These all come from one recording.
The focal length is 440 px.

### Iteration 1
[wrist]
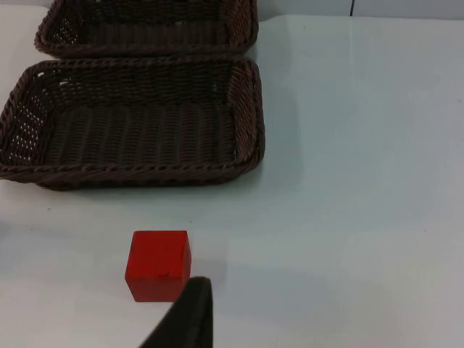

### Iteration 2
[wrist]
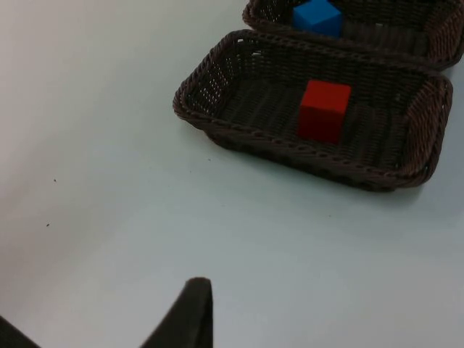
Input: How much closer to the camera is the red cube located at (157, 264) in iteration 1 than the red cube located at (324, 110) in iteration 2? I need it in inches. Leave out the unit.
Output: 4.2
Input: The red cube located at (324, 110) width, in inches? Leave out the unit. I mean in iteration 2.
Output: 1.9
